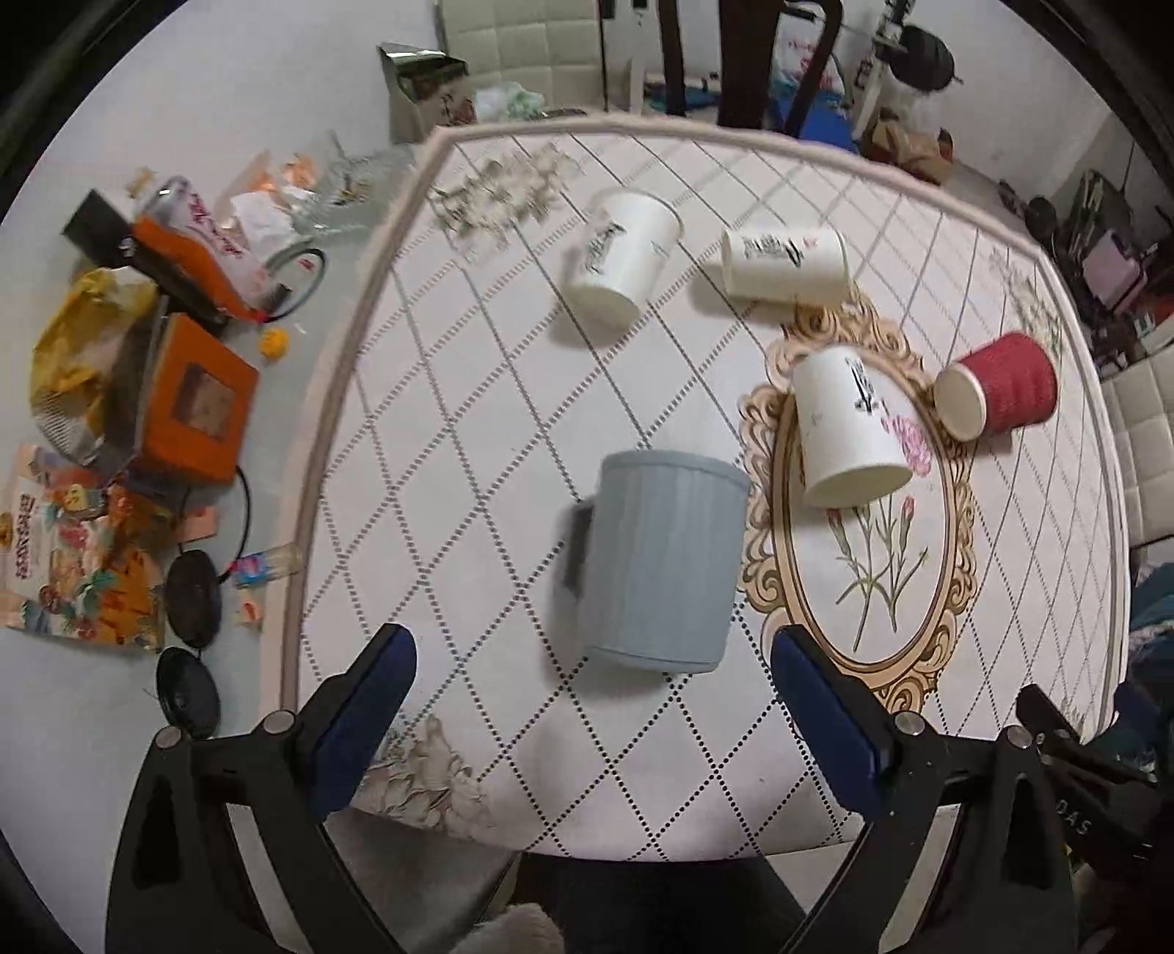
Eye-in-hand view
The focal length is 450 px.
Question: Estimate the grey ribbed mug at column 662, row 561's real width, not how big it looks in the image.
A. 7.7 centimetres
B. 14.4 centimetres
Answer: A

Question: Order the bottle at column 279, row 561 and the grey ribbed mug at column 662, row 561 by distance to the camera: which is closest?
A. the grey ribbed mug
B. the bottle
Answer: A

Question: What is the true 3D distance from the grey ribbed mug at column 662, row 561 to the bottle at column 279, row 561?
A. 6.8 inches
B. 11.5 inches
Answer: B

